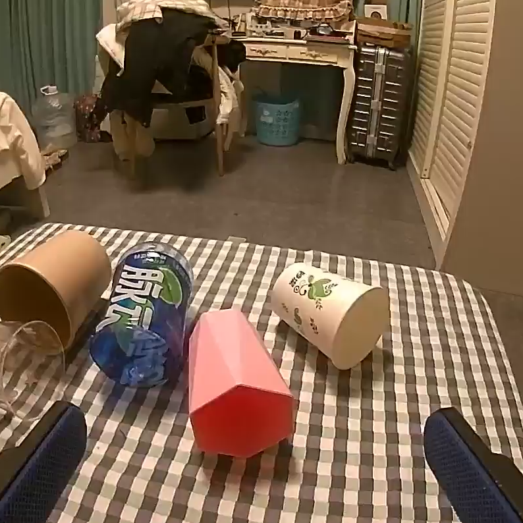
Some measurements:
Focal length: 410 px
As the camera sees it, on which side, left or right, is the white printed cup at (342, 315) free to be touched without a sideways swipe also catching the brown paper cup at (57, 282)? right
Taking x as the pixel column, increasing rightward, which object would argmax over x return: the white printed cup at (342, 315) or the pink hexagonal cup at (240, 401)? the white printed cup
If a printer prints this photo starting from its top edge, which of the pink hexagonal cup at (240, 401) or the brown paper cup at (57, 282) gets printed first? the brown paper cup
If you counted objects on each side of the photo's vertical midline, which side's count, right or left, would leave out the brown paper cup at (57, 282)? right
